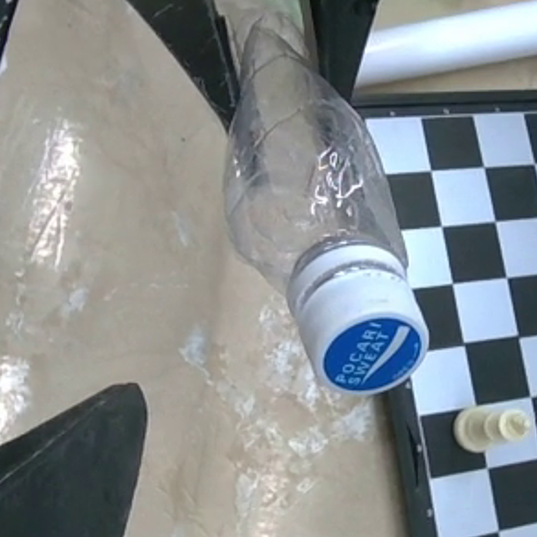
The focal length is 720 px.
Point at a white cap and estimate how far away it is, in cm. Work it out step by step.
Pixel: (354, 306)
Endpoints: (331, 248), (385, 389)
Span in pixels = √((385 − 331)² + (389 − 248)²) = 151 px
Actual span ≈ 3.7 cm
Depth = focal length × actual span ÷ span in pixels = 720 × 3.7 ÷ 151 = 17.6 cm
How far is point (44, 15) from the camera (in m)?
0.416
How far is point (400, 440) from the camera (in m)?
0.400
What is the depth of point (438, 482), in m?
0.400
